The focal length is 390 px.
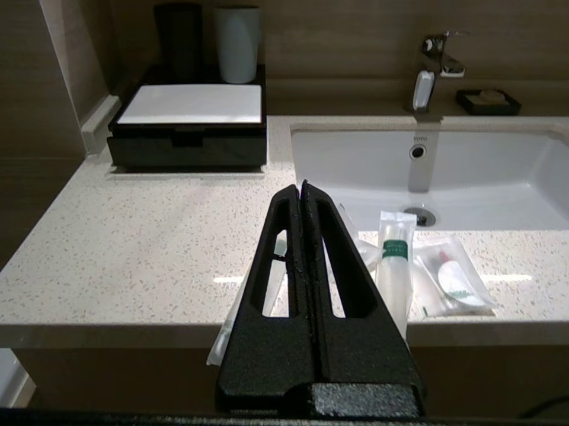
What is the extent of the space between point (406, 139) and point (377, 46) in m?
0.191

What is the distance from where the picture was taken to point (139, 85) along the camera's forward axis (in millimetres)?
655

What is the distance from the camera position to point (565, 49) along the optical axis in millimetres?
760

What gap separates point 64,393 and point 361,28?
748mm

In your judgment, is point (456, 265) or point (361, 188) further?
point (361, 188)

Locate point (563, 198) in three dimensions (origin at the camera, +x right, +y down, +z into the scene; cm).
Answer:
(49.2, -2.5, 69.6)

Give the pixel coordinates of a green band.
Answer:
[395, 249]

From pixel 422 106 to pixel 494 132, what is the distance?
5.41 inches

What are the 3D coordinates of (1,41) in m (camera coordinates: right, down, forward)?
(-0.374, -0.228, 0.493)

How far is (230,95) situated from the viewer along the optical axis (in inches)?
24.61

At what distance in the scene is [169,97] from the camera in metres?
0.610

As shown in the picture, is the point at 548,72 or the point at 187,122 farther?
the point at 548,72

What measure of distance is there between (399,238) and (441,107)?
46.5cm

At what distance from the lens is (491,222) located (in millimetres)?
726

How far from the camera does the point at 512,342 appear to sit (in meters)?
0.382

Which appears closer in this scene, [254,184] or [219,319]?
[219,319]

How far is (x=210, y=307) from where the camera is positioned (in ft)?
1.201

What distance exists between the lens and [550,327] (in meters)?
0.370
